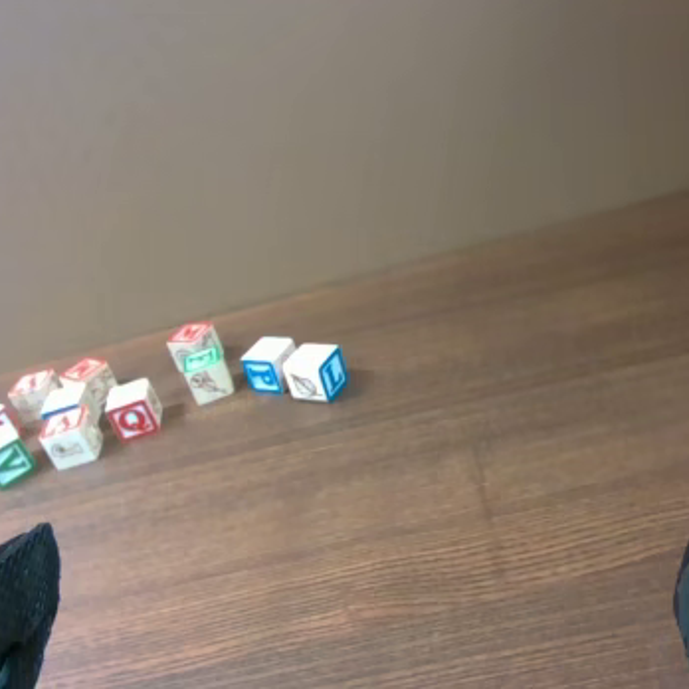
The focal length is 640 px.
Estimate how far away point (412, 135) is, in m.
0.575
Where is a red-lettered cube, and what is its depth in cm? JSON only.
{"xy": [133, 408], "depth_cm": 46.1}
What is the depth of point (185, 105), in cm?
54.2
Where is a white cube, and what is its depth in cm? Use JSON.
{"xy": [68, 434], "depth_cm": 44.7}
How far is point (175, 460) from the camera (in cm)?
43.3
